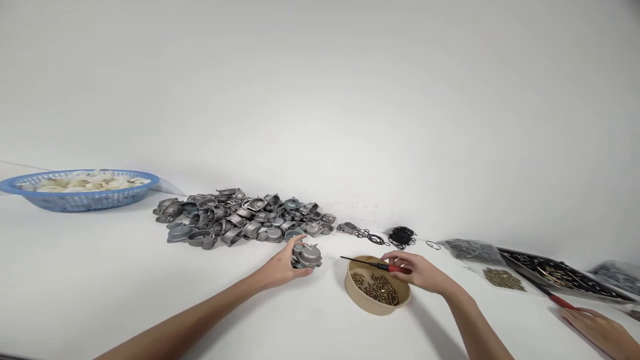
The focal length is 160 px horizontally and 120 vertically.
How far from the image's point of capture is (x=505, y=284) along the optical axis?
20.20 inches

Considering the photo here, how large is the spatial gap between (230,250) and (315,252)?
238mm

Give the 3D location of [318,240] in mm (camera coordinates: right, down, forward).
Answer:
(-4, 283, 543)

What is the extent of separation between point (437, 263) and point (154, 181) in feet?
3.649

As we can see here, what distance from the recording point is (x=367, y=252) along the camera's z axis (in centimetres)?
53.3

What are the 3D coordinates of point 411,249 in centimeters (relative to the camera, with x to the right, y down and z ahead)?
(35.5, 35.9, 59.9)

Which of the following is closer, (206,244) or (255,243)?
(206,244)

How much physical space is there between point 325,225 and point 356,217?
149 mm

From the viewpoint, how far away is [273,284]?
28.4 centimetres

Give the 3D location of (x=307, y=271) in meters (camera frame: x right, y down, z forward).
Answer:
(-0.026, 0.267, 0.337)

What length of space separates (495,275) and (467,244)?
0.433 ft

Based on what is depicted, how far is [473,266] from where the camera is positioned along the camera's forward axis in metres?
0.582

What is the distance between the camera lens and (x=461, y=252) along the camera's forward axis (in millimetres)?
614

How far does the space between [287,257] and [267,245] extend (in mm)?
163

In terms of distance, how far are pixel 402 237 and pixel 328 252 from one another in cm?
32.7

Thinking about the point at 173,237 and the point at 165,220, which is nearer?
the point at 173,237

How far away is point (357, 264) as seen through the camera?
1.466 ft

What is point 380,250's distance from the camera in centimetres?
55.7

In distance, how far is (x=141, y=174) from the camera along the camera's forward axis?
24.05 inches

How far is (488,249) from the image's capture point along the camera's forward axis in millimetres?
625
